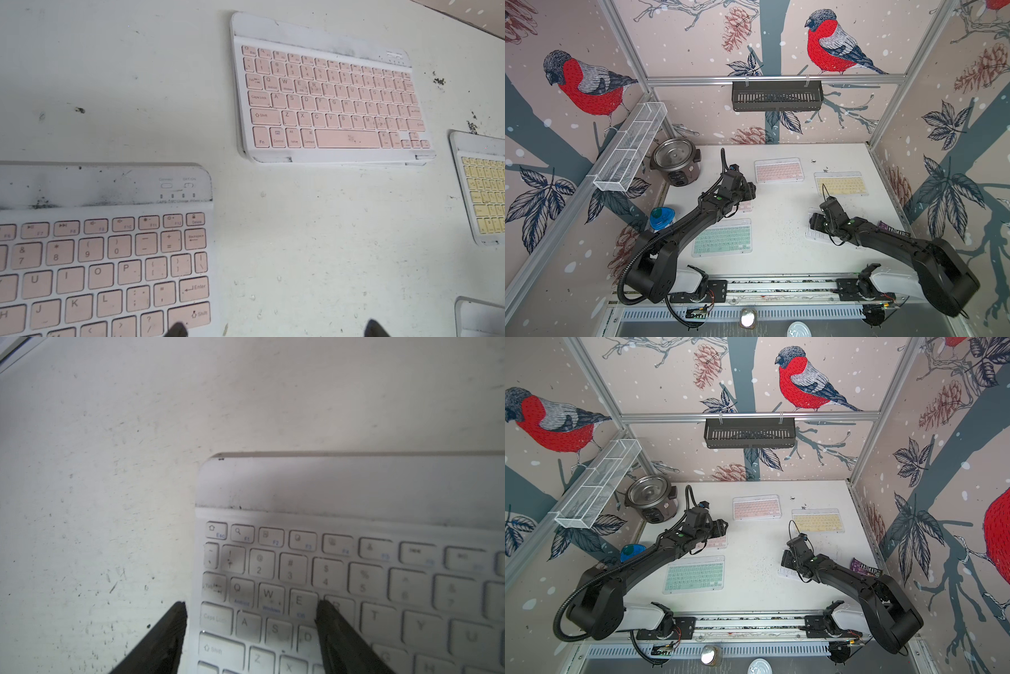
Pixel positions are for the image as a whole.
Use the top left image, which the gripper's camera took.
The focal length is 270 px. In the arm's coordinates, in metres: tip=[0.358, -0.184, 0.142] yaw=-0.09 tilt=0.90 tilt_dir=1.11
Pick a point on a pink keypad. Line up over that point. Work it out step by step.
Pink keypad: pixel (37, 277)
Where the gripper would land: (207, 309)
Error right in the picture ≈ -0.103 m
Error up in the picture ≈ 0.019 m
Picture right, in the arm's axes = (cos(yaw), sin(yaw)) = (cos(-0.09), sin(-0.09)) = (0.996, -0.090)
Picture up, in the arm's axes = (-sin(yaw), cos(yaw)) = (0.090, 0.996)
Move = error right × picture right + error up × picture up = -0.103 × (0.996, -0.090) + 0.019 × (0.090, 0.996) = (-0.101, 0.028) m
Target = tip + move = (0.358, -0.184) + (-0.101, 0.028) = (0.257, -0.156) m
Length of the move = √((-0.101)² + 0.028²) = 0.105 m
Lined up before the move (within 0.02 m)? 0.105 ≥ 0.02, so no
